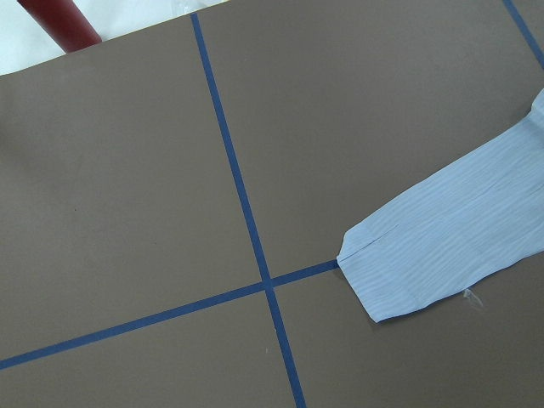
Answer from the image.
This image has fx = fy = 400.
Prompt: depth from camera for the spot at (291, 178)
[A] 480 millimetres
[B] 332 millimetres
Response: [A] 480 millimetres

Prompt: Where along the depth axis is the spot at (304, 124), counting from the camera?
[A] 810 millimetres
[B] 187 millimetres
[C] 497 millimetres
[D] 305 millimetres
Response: [C] 497 millimetres

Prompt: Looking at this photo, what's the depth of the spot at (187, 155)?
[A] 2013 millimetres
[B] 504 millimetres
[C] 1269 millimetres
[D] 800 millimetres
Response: [B] 504 millimetres

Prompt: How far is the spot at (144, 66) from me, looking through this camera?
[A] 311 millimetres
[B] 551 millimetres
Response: [B] 551 millimetres

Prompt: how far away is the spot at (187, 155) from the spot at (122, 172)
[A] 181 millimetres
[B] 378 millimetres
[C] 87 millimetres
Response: [C] 87 millimetres

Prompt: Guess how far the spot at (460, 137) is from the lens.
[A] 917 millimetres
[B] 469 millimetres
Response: [B] 469 millimetres

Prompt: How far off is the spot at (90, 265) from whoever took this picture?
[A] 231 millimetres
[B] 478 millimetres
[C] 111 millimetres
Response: [B] 478 millimetres

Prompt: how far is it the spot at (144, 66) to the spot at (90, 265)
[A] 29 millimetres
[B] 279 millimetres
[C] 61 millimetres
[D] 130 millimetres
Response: [B] 279 millimetres

